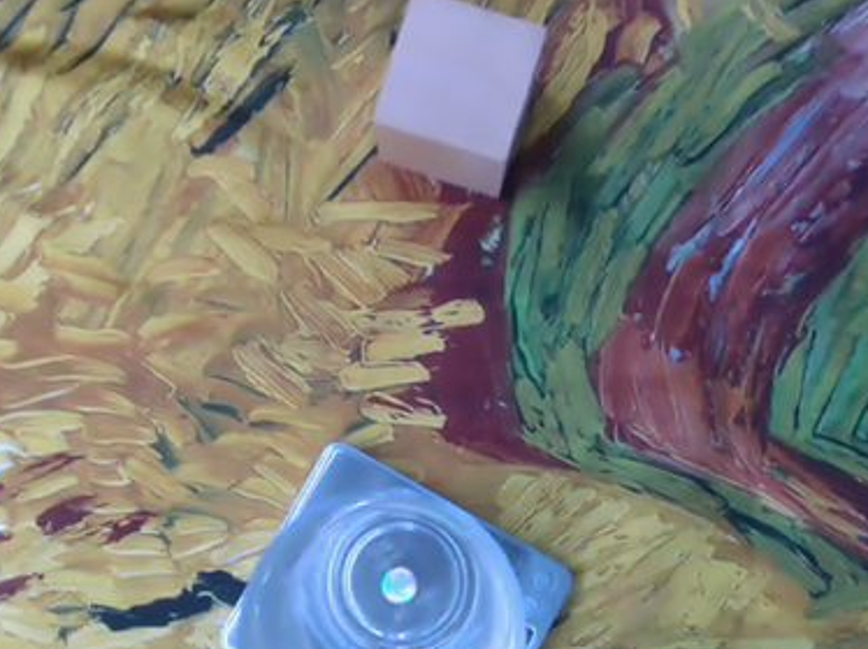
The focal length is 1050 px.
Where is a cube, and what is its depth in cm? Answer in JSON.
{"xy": [463, 86], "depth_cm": 43.0}
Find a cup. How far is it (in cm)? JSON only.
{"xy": [398, 587], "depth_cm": 46.5}
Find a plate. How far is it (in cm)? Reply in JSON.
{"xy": [525, 596], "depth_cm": 46.5}
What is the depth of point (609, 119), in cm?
49.1
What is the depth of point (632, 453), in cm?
47.7
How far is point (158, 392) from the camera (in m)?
0.48
